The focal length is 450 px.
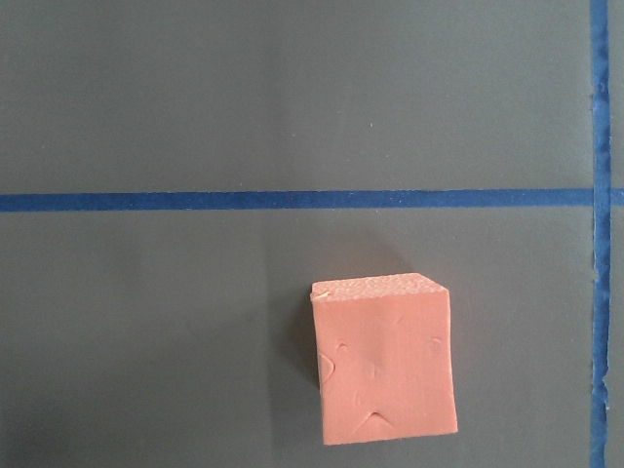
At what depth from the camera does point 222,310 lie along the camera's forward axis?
0.837 ft

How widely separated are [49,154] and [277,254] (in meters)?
0.139

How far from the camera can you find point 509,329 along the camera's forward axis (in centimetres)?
25.5

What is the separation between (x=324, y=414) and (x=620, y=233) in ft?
0.639

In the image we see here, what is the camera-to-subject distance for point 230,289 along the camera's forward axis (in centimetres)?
25.5

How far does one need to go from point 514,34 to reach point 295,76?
0.122 m

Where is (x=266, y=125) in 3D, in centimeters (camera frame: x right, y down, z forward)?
(-2.5, -6.1, 25.1)

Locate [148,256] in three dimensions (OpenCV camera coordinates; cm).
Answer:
(-9.2, 1.2, 25.4)

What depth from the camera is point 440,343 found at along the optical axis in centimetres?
19.2

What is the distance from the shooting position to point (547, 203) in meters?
0.252

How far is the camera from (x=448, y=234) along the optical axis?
253 millimetres

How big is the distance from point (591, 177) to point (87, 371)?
0.304 m

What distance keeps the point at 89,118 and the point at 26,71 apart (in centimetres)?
4.3

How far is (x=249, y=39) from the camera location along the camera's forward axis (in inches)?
9.79

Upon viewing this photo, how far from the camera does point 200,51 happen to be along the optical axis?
9.81 inches

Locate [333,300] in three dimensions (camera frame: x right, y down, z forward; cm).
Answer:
(0.9, 2.8, 19.3)

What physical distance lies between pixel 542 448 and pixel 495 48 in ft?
0.745

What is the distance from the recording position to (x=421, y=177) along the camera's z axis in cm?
25.2
